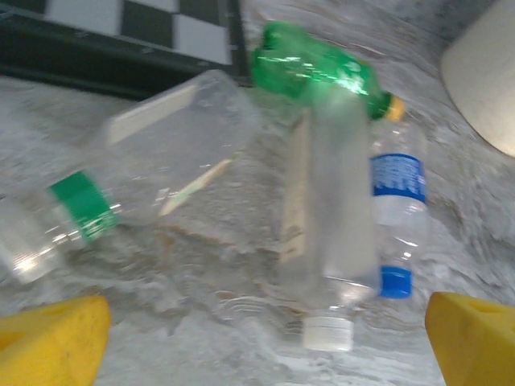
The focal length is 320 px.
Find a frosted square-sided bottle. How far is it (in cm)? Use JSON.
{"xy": [327, 261], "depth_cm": 19.3}
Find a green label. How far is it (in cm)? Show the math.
Location: (76, 192)
Endpoints: (66, 178), (105, 232)
Size in pixels = √((105 - 66)² + (232 - 178)²) = 67 px
Physical size ≈ 3.2 cm
Depth = focal length × physical size / size in pixels = 320 × 3.2 / 67 = 15.3 cm
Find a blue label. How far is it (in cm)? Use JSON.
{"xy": [397, 173], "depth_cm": 25.7}
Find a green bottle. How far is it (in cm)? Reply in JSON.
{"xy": [290, 59], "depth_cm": 27.1}
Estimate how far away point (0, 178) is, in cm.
18.4
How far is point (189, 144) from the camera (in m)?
0.184
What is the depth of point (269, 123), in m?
0.294
